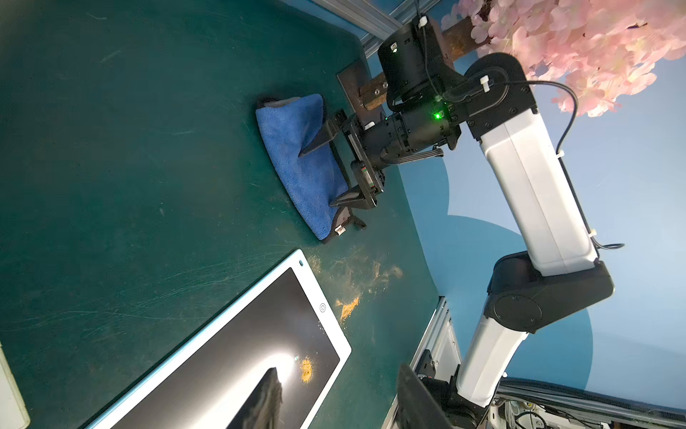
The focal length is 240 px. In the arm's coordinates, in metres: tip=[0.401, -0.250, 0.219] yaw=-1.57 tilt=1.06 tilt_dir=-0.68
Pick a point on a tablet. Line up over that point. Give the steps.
Tablet: at (279, 328)
Where the gripper would land: (178, 329)
Gap right in the picture ≈ 0.112 m
Gap up in the picture ≈ -0.007 m
Picture right, in the arm's axes = (cos(yaw), sin(yaw)) = (cos(-1.57), sin(-1.57)) = (0.001, -1.000)
Picture up, in the arm's axes = (-sin(yaw), cos(yaw)) = (1.000, 0.001)
Move = gap right × picture right + gap up × picture up = 0.112 × (0.001, -1.000) + (-0.007) × (1.000, 0.001) = (-0.007, -0.112) m
Goal = tip + move = (0.401, -0.250) + (-0.007, -0.112) = (0.394, -0.362) m
Length of the move = √((-0.007)² + (-0.112)²) = 0.112 m
Lined up already (within 0.02 m)? 0.112 ≥ 0.02, so no
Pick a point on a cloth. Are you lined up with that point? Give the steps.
Cloth: at (311, 176)
Where the gripper would land: (178, 329)
Gap right in the picture ≈ 0.135 m
Gap up in the picture ≈ 0.190 m
Picture right, in the arm's axes = (cos(yaw), sin(yaw)) = (cos(-1.57), sin(-1.57)) = (0.001, -1.000)
Picture up, in the arm's axes = (-sin(yaw), cos(yaw)) = (1.000, 0.001)
Move = gap right × picture right + gap up × picture up = 0.135 × (0.001, -1.000) + 0.190 × (1.000, 0.001) = (0.190, -0.135) m
Goal = tip + move = (0.401, -0.250) + (0.190, -0.135) = (0.591, -0.385) m
Length of the move = √(0.190² + (-0.135)²) = 0.233 m
Lined up (within 0.02 m)? 0.233 ≥ 0.02, so no
